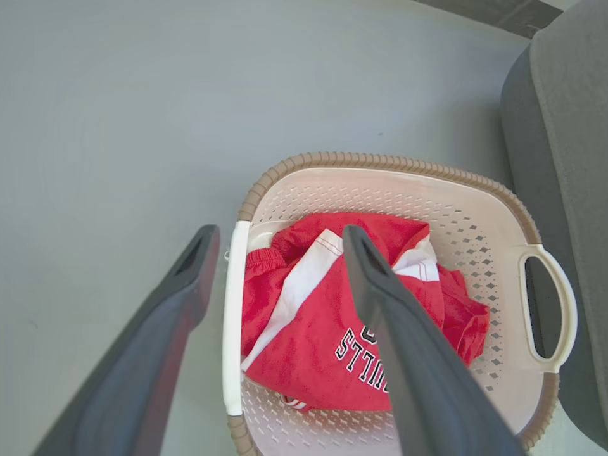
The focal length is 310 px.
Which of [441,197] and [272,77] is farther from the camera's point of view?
[272,77]

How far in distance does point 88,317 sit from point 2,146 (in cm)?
18.5

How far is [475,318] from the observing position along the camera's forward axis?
0.935 ft

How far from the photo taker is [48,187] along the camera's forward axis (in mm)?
269

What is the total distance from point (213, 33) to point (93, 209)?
0.260 metres

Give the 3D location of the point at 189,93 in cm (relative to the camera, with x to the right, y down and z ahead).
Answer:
(-13.3, -15.7, 34.1)

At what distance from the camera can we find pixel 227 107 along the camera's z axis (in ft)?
1.174

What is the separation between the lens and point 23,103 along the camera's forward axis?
269 mm

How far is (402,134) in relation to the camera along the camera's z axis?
0.451m

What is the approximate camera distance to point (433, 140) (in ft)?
1.522

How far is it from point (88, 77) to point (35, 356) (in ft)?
0.924

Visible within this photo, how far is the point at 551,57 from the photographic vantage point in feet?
1.137

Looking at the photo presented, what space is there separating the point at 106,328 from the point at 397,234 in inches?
11.47

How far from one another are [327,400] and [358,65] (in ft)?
1.396

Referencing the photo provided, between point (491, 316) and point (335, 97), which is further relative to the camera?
point (335, 97)

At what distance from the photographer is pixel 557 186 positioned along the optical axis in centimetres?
34.9

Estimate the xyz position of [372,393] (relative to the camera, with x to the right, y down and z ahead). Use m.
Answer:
(0.055, 0.133, 0.256)

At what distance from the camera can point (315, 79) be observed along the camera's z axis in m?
0.416

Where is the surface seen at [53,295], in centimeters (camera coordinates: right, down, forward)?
(-22.9, 6.3, 25.8)

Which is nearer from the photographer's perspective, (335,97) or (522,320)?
(522,320)

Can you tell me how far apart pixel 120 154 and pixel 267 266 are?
195 millimetres
